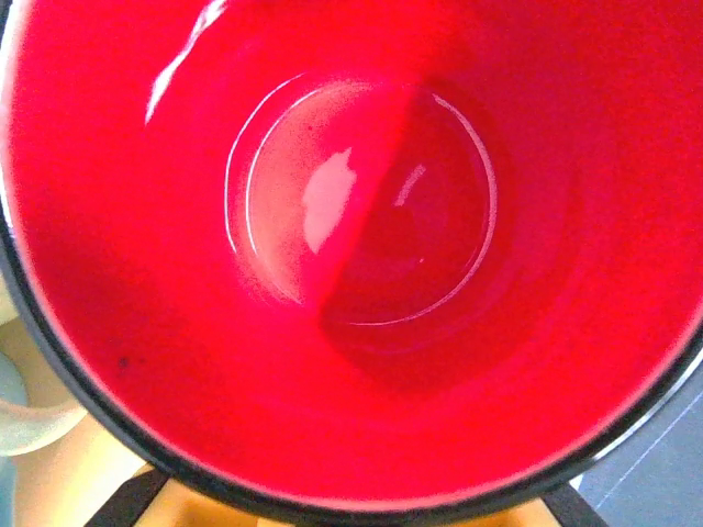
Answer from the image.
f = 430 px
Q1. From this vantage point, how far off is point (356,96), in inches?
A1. 4.6 inches

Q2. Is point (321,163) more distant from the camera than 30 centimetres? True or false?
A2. false

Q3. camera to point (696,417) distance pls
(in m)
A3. 0.193 metres

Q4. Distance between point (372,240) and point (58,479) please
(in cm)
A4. 16.6 centimetres

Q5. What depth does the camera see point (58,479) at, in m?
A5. 0.176 metres

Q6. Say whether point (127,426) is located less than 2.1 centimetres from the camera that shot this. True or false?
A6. false

